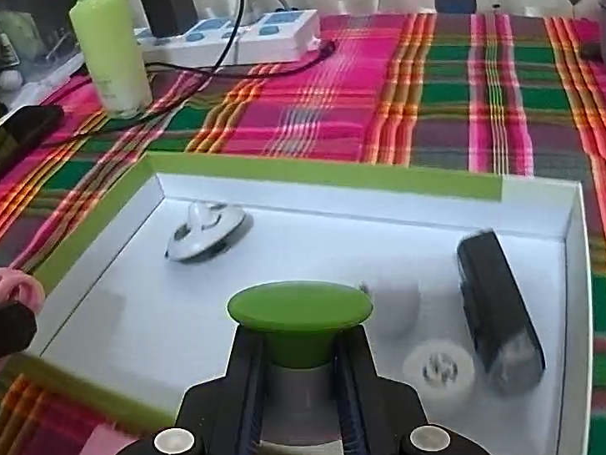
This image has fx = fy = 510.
* **the green-capped knob breadth:** 2.6 cm
* **viewer distance to the green-capped knob:** 11.0 cm
